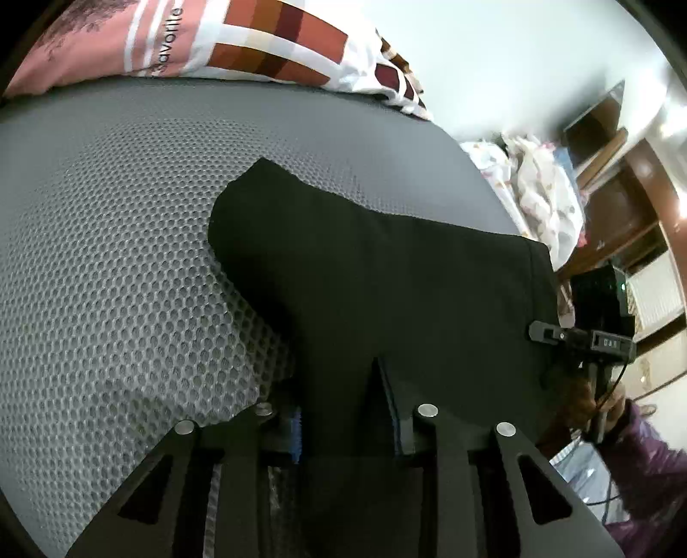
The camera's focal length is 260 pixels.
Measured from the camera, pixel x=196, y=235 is 0.128 m away.
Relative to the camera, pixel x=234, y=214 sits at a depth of 0.120 m.
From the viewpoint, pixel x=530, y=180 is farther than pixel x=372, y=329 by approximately 0.584 m.
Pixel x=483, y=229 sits 0.346 m from the camera.
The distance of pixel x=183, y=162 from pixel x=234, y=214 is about 0.078 m.
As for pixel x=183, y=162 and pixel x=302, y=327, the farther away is pixel x=183, y=162.
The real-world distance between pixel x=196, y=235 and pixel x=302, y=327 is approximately 0.080 m.
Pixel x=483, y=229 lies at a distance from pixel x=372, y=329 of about 0.307 m.
